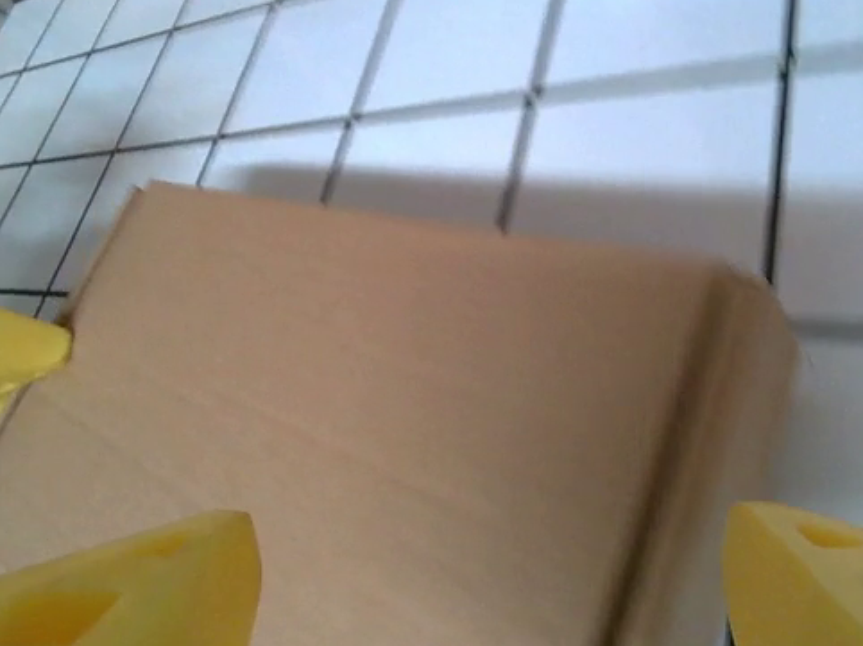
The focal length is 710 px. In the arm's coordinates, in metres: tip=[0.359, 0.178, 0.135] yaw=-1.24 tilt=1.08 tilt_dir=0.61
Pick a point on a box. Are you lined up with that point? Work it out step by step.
Box: pixel (486, 439)
Where the gripper would land if lowered straight down: (632, 603)
Offset right in the picture ≈ -0.031 m
Offset up in the picture ≈ 0.039 m
Picture right, in the arm's axes = (cos(yaw), sin(yaw)) = (cos(-1.24), sin(-1.24)) = (0.325, -0.946)
Picture up, in the arm's axes = (-sin(yaw), cos(yaw)) = (0.946, 0.325)
Move = offset right × picture right + offset up × picture up = -0.031 × (0.325, -0.946) + 0.039 × (0.946, 0.325) = (0.027, 0.042) m
Goal = tip + move = (0.359, 0.178) + (0.027, 0.042) = (0.386, 0.220) m
Distance to move = √(0.027² + 0.042²) = 0.050 m
Lined up (within 0.02 m)? 0.050 ≥ 0.02, so no
